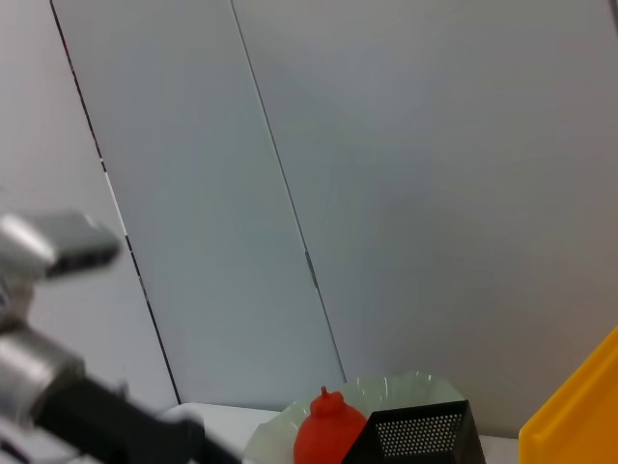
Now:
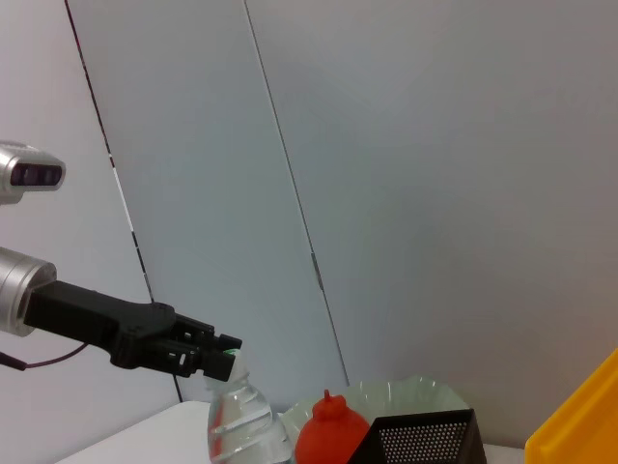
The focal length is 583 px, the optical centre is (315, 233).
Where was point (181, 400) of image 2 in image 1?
[179, 402]
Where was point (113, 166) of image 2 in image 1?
[105, 171]
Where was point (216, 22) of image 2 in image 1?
[204, 24]
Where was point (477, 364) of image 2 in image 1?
[472, 357]
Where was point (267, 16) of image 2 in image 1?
[254, 17]
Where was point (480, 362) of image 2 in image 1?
[475, 355]
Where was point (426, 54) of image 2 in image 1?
[412, 50]
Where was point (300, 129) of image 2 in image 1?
[290, 128]
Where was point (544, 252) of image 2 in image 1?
[534, 244]
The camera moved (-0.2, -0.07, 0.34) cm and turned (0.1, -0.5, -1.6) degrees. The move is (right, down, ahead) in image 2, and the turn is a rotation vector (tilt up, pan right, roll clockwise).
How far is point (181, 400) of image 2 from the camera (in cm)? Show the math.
Same point in image 1: (179, 402)
Lens distortion: small
With the camera's turn undone = (179, 402) rotated by (-0.1, 0.5, 1.6) degrees = (180, 399)
Shift in x = 180 − 181 = -1 px, too small to triangulate
Depth ≈ 101.5 cm
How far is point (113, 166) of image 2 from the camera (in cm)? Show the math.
Same point in image 1: (105, 171)
Lens distortion: small
With the camera's turn undone = (105, 171) rotated by (-0.1, 0.5, 1.6) degrees = (113, 166)
Shift in x = 113 − 113 = 0 px, too small to triangulate
Depth ≈ 99.0 cm
